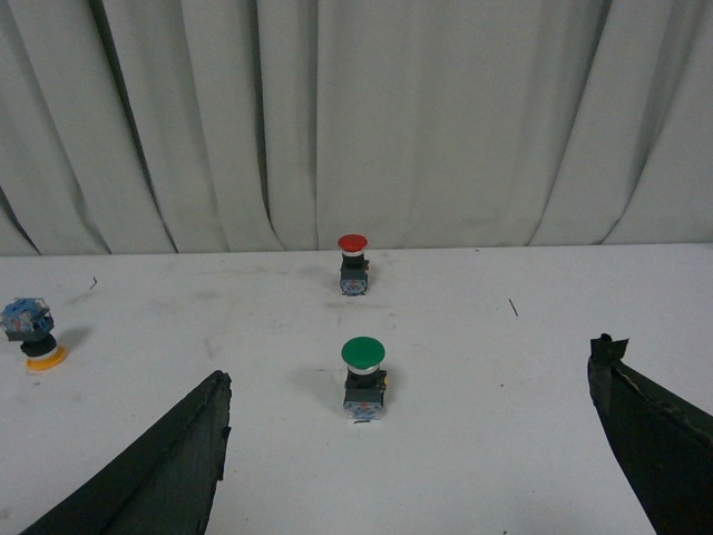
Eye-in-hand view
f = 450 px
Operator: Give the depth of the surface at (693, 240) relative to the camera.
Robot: 696 mm
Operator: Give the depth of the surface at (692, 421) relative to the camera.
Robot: 76 mm
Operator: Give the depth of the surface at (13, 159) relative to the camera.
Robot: 617 mm
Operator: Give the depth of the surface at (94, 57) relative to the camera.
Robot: 537 mm
